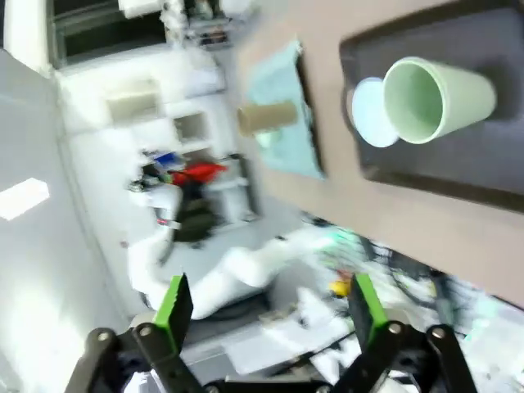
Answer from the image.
Operator: Which side of the tan cup @ (255, 118), left or right from the camera's view, is nearer to the pale green cup @ (434, 98) for a hand to reach in?
Robot: Right.
Operator: Listing them right to left as the camera sees them, which should I name first, the tan cup @ (255, 118) or the pale green cup @ (434, 98)?
Robot: The pale green cup.
Operator: A robot ignoring depth compares the image sizes of the tan cup @ (255, 118) and the pale green cup @ (434, 98). Would it overestimate or underestimate the true size of the pale green cup @ (434, 98) relative to the tan cup @ (255, 118)?
Robot: Overestimate.
